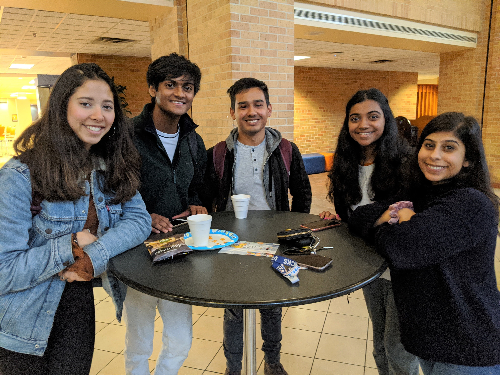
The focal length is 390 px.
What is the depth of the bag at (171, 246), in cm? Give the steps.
Edge pixels: (151, 259), (192, 250)
Actual size ≈ 13.5 cm
Size in pixels = √((192 - 151)² + (259 - 250)²) = 42 px
Depth = focal length · actual size / size in pixels = 390 · 13.5 / 42 = 125.4 cm
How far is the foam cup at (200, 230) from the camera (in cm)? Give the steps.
Edge pixels: (199, 214), (199, 246)
Actual size ≈ 10.8 cm
Size in pixels = 246 - 214 = 32 px
Depth = focal length · actual size / size in pixels = 390 · 10.8 / 32 = 131.6 cm
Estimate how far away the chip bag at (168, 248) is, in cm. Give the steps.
Edge pixels: (152, 260), (193, 251)
Actual size ≈ 13.6 cm
Size in pixels = √((193 - 152)² + (260 - 251)²) = 42 px
Depth = focal length · actual size / size in pixels = 390 · 13.6 / 42 = 126.3 cm
